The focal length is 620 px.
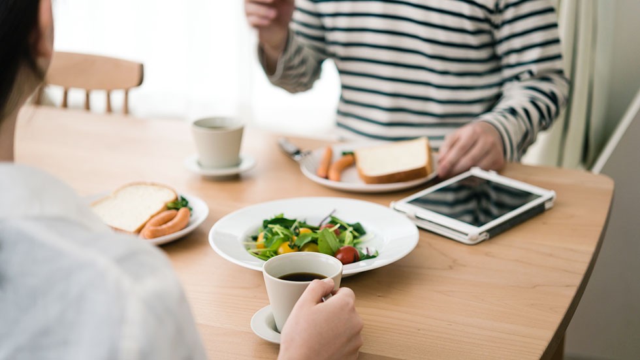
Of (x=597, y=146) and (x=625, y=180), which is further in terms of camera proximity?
(x=597, y=146)

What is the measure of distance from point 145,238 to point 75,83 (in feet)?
3.17

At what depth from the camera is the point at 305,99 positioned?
3.07m

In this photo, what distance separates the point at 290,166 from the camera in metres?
1.26

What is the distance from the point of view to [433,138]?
5.16 ft

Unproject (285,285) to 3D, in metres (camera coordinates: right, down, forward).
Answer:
(-0.04, 0.11, 0.66)

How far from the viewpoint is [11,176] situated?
35 centimetres

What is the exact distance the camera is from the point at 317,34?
1.70 m

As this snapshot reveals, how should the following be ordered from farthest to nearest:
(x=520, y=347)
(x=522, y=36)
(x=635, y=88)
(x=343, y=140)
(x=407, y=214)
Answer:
(x=635, y=88) → (x=343, y=140) → (x=522, y=36) → (x=407, y=214) → (x=520, y=347)

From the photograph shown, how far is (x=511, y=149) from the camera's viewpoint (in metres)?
1.29

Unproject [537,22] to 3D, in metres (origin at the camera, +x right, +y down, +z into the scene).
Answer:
(0.50, -0.36, 1.41)

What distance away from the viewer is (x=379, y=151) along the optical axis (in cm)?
125

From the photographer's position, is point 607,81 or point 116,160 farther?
point 607,81

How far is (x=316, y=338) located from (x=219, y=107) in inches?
106

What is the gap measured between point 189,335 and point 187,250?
551mm

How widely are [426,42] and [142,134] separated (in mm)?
733

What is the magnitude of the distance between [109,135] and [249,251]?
71 cm

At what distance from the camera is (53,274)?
0.33m

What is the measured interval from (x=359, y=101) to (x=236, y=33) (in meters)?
1.49

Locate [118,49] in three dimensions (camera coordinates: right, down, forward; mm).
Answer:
(-1050, -681, 3227)

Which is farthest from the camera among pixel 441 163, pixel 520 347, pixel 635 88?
pixel 635 88

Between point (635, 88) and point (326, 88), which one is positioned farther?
point (326, 88)

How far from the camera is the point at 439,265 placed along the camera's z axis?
864 millimetres
